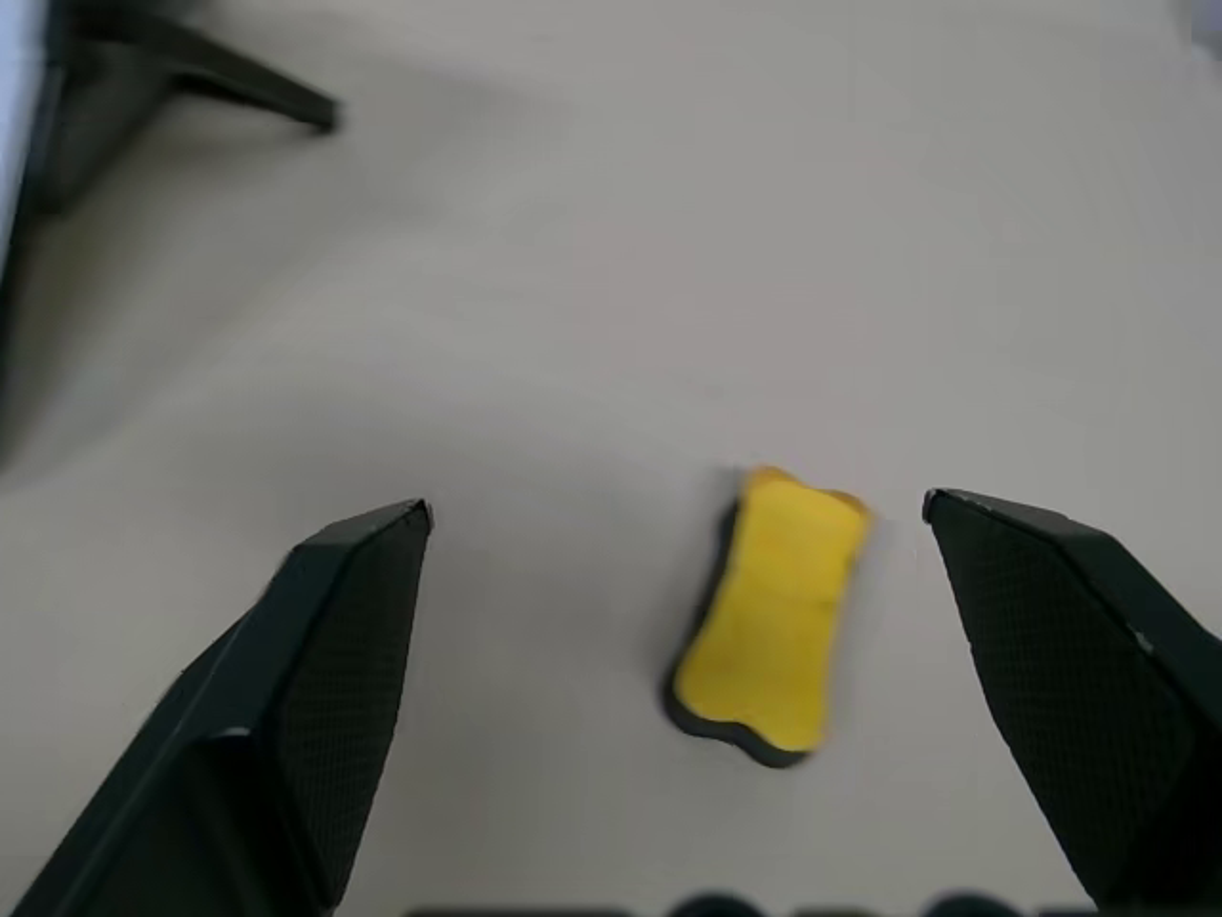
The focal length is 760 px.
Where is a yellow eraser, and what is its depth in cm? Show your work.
Pixel: (774, 612)
Edge pixels: (729, 744), (823, 489)
Span in pixels = √((823 − 729)² + (744 − 489)²) = 272 px
True span ≈ 7.1 cm
Distance = focal length × true span / span in pixels = 760 × 7.1 / 272 = 19.8 cm
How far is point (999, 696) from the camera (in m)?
0.086
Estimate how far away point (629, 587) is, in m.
0.199
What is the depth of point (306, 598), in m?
0.070
